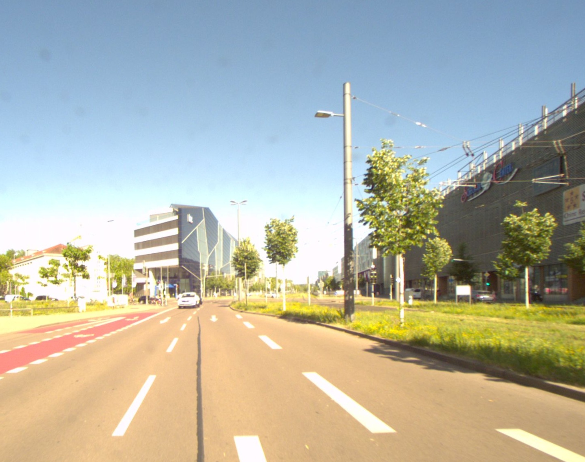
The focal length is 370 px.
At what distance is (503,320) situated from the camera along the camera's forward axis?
2187cm

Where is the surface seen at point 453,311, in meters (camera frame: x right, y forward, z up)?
(10.07, 26.93, -5.46)

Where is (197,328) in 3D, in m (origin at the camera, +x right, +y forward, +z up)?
(-4.39, 16.25, -4.43)

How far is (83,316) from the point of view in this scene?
23632 millimetres

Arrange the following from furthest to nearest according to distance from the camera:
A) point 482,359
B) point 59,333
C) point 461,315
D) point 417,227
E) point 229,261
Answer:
point 229,261 > point 461,315 > point 59,333 > point 417,227 > point 482,359

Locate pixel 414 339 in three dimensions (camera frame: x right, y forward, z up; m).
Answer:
(3.22, 10.93, -3.02)

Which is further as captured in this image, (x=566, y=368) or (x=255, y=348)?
(x=255, y=348)

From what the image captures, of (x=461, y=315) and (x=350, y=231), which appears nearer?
(x=350, y=231)

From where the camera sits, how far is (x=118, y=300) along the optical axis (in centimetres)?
3365

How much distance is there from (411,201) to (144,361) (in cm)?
939

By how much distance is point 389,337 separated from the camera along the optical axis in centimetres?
1136

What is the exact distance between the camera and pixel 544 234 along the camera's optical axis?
26004 millimetres

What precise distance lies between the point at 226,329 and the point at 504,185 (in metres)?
66.2

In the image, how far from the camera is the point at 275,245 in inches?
927

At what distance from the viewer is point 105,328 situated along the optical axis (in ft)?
53.8

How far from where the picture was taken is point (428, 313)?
88.5 feet

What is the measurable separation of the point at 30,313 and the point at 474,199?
78384mm

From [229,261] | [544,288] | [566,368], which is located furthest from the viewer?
[544,288]

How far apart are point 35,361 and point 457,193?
93.6 metres

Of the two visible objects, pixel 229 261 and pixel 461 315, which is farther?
pixel 229 261

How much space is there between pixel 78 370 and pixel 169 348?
344 cm

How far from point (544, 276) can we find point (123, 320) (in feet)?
183

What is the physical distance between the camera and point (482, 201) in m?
86.0
